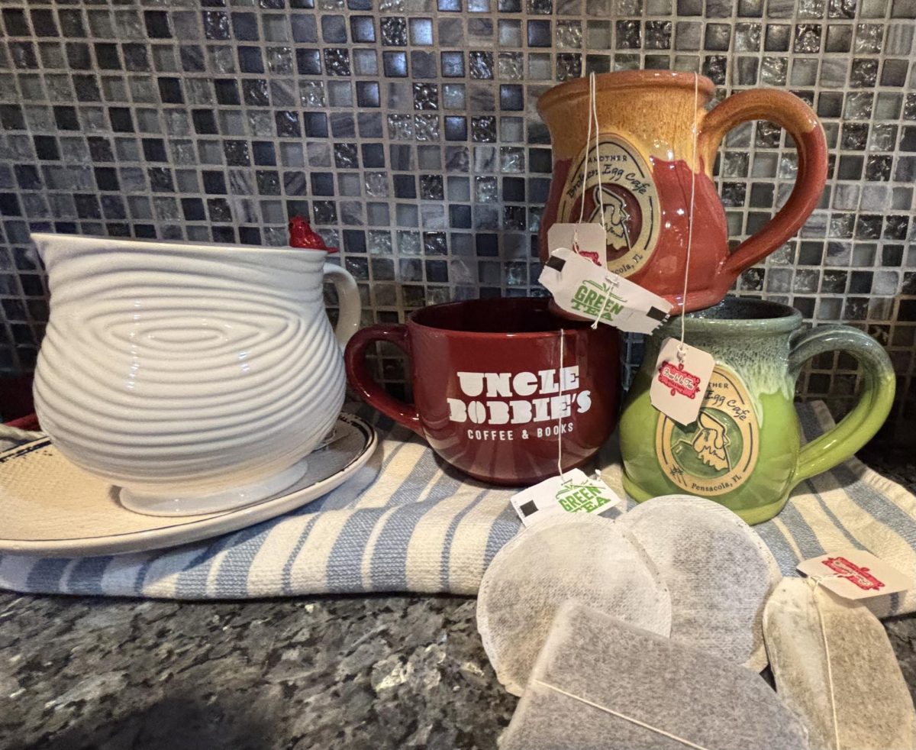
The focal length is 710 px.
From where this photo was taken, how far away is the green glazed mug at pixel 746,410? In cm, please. 31.2 centimetres
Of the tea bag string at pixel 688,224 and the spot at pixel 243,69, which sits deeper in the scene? the spot at pixel 243,69
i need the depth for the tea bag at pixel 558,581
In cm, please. 27.6 centimetres
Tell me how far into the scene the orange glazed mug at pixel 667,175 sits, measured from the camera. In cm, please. 30.1 centimetres
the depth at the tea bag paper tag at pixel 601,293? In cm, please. 30.7 centimetres
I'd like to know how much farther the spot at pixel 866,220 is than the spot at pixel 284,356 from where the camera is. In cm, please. 10.2 centimetres
